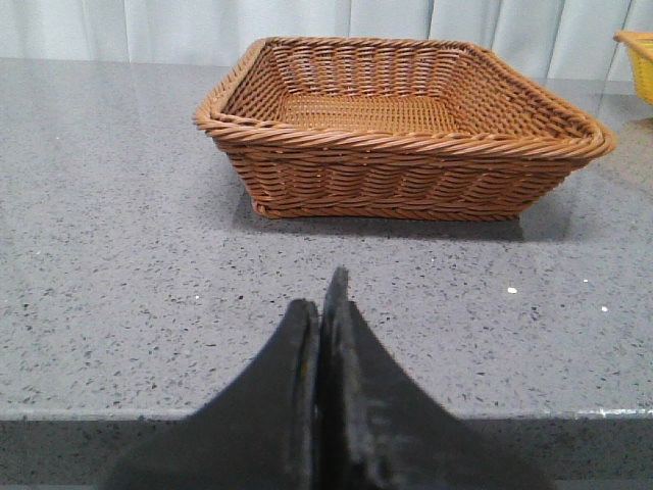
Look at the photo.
Q: Estimate the true distance between the spot at pixel (590,436) and the spot at pixel (270,230). Answer in meters. A rough figure will do. Answer in JSON.
A: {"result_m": 0.20}
Q: How much distance lies between the spot at pixel (388,407) and the spot at pixel (496,26), point to point, in meters? A rough figure will do. Answer in JSON.
A: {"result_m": 0.74}
Q: Check whether the distance from the camera to the spot at pixel (388,407) exceeds 0.052 m. Answer in JSON.
A: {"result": true}
Q: Tell me which of the spot at pixel (371,402) and the spot at pixel (341,333) sits nearer to the lens. Answer in JSON.
A: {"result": "spot at pixel (371,402)"}
